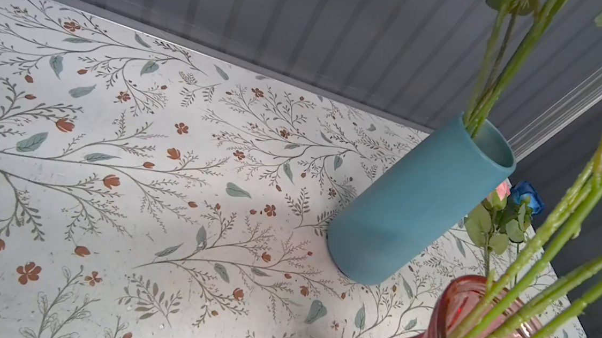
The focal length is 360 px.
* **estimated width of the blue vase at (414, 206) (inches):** 3.3
